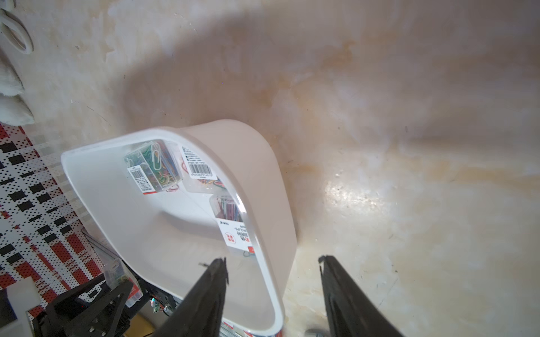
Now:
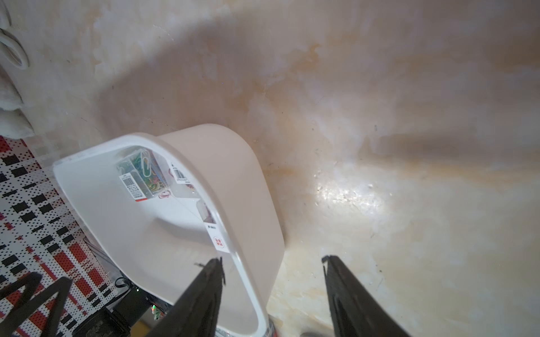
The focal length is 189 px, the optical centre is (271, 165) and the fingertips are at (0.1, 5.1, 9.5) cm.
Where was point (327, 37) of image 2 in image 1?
[363, 34]
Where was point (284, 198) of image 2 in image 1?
[301, 196]
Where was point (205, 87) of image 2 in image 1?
[226, 80]
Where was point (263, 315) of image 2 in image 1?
[281, 311]
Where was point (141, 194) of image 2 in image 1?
[149, 187]
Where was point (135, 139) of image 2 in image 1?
[161, 132]
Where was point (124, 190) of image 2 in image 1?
[132, 182]
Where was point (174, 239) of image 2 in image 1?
[181, 234]
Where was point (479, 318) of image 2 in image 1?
[491, 319]
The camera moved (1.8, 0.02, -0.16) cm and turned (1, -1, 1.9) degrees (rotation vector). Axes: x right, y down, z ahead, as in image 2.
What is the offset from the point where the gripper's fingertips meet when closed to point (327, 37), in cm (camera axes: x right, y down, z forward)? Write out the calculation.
Match in image 1: (363, 34)
Lens distortion: small
Corrected for the turn = (363, 34) rotated by (-1, 1, -1.9) degrees = (362, 35)
Parallax in x = 362 - 327 = 35 px
Pixels from centre = 362 - 271 = 91 px
Depth = (focal length * move right - pixels from centre * move ahead) / parallax = (189 * 1.8 - 91 * (-0.16)) / 35 = (340.2 - (-14.56)) / 35 = 354.76 / 35 = 10.1 cm
Right of the camera ~ 3.0 cm
Down from the camera ~ -6.4 cm
Offset = (right, down, depth) - fingertips = (3.0, -6.4, 10.1) - (0.1, 5.1, 9.5) = (2.9, -11.5, 0.6) cm
Between the fingers? no
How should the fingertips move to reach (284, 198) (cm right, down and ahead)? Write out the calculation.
Match in image 1: (301, 196)
Lens distortion: small
Corrected for the turn = (301, 196) rotated by (-1, 1, -1.9) degrees = (306, 198)
Parallax in x = 306 - 284 = 22 px
Pixels from centre = 306 - 271 = 35 px
Depth = (focal length * move right - pixels from centre * move ahead) / parallax = (189 * 1.8 - 35 * (-0.16)) / 22 = (340.2 - (-5.6)) / 22 = 345.8 / 22 = 15.7 cm
Right of the camera ~ 1.0 cm
Down from the camera ~ 2.5 cm
Offset = (right, down, depth) - fingertips = (1.0, 2.5, 15.7) - (0.1, 5.1, 9.5) = (0.9, -2.6, 6.2) cm
Between the fingers? no
